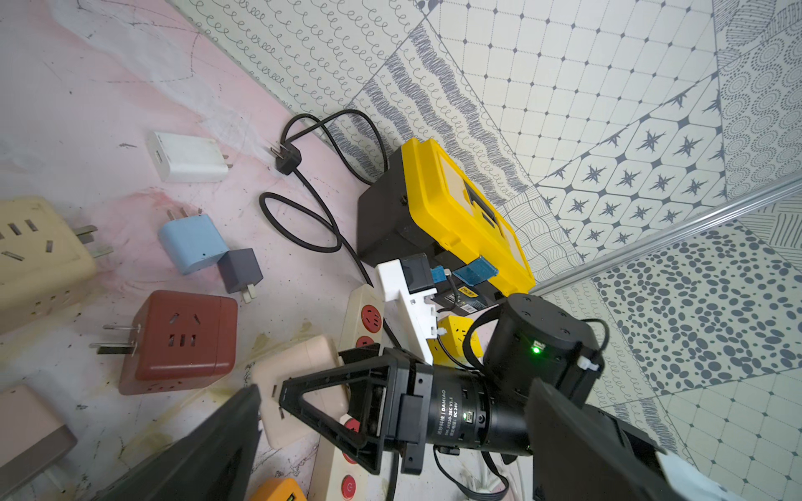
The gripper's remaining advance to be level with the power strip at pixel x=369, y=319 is 23.4 centimeters.
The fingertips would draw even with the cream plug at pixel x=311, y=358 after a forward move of 9.5 centimeters.
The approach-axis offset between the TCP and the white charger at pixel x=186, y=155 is 23.9 centimeters.
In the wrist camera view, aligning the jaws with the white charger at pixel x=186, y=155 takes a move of 21.8 centimeters left and 3.2 centimeters up.
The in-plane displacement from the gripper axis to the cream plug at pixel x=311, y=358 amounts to 6.5 centimeters left and 8.5 centimeters down.
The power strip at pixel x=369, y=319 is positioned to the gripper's left.
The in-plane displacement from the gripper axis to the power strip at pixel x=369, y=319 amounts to 3.6 centimeters left and 16.8 centimeters down.
